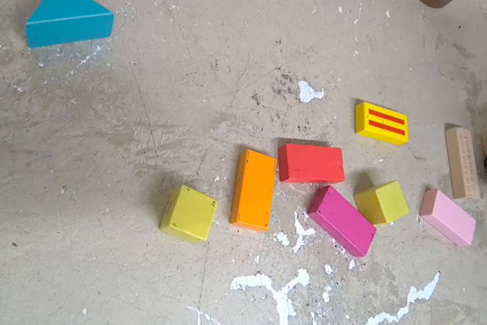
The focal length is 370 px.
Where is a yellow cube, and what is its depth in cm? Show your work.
Pixel: (188, 213)
Opposite edges: (181, 238), (199, 192)
Size in the image = √((199 − 181)² + (238 − 192)²) = 49 px
Physical size ≈ 3.2 cm
Depth = focal length × physical size / size in the image = 370 × 3.2 / 49 = 24.2 cm
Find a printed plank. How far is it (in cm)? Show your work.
Pixel: (461, 163)
Opposite edges: (458, 125), (466, 200)
Size in the image = √((466 − 458)² + (200 − 125)²) = 75 px
Physical size ≈ 7.9 cm
Depth = focal length × physical size / size in the image = 370 × 7.9 / 75 = 39.0 cm
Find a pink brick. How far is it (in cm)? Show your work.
Pixel: (448, 218)
Opposite edges: (422, 198), (473, 237)
Size in the image = √((473 − 422)² + (237 − 198)²) = 64 px
Physical size ≈ 6.6 cm
Depth = focal length × physical size / size in the image = 370 × 6.6 / 64 = 38.2 cm
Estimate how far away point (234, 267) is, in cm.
29.0
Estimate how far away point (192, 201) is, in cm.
25.7
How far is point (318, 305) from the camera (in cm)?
31.3
